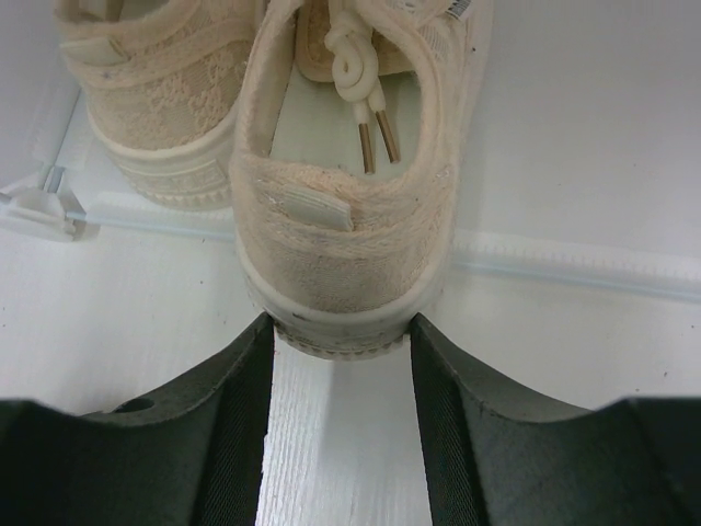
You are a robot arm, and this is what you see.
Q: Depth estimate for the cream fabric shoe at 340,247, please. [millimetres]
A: Roughly 116 mm.
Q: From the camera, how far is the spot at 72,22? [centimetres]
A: The camera is 14.0 cm from the spot at 72,22.
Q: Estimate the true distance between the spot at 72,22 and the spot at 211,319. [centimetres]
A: They're about 12.8 cm apart.
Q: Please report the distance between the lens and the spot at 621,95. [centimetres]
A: That's 19.6 cm.
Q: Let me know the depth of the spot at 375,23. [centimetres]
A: Somewhere near 13.0 cm.
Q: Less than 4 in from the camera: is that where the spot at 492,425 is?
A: yep
